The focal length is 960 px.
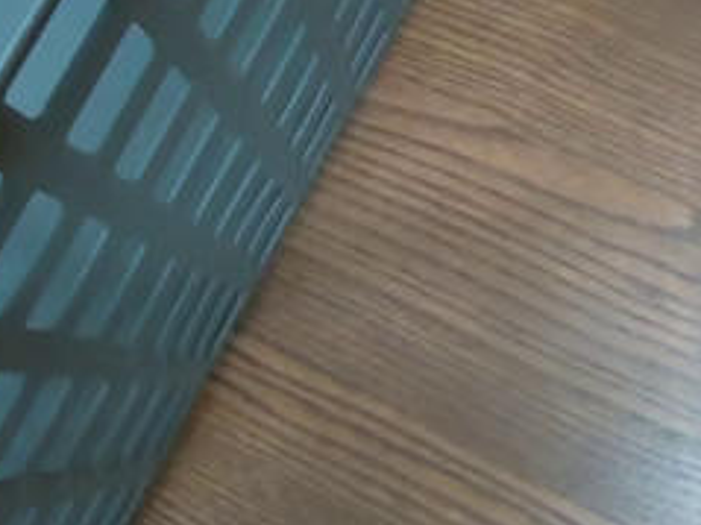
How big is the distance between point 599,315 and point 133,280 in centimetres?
19.2

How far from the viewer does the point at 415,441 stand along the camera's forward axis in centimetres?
37.0

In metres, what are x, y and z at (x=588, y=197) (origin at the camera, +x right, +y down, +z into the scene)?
(0.095, -0.026, 0.373)

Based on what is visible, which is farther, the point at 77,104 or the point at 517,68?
the point at 517,68

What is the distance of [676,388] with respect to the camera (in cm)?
35.4

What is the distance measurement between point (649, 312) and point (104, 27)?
253 millimetres

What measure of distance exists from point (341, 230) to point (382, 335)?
47 millimetres

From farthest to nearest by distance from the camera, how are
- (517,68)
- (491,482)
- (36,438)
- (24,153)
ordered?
(517,68) > (491,482) > (36,438) > (24,153)

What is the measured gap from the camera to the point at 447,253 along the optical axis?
38.0 centimetres

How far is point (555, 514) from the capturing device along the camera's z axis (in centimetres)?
35.5

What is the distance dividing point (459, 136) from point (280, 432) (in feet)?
0.46

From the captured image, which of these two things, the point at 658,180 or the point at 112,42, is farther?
the point at 658,180

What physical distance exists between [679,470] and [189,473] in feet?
0.62

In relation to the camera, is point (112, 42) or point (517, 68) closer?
point (112, 42)

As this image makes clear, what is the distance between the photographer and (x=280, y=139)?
1.000 ft

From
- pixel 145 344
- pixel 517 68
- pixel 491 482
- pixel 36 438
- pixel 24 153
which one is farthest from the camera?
pixel 517 68

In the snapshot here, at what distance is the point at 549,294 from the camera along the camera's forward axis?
1.212 ft

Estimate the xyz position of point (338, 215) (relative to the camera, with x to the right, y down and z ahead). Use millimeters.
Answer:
(-4, -19, 392)

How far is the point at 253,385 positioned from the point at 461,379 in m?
0.08

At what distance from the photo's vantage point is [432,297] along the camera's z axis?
37.8cm

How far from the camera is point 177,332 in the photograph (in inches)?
11.98

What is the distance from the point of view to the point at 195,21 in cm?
20.4

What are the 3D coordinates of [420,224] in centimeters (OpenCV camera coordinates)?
(2.9, -1.5, 38.4)
